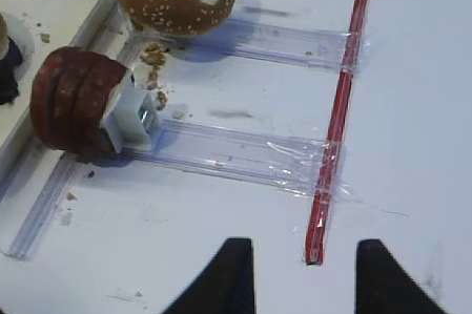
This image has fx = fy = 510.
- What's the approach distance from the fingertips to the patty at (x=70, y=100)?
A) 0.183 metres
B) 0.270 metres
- A
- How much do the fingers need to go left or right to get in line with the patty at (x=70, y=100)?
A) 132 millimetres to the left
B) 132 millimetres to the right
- A
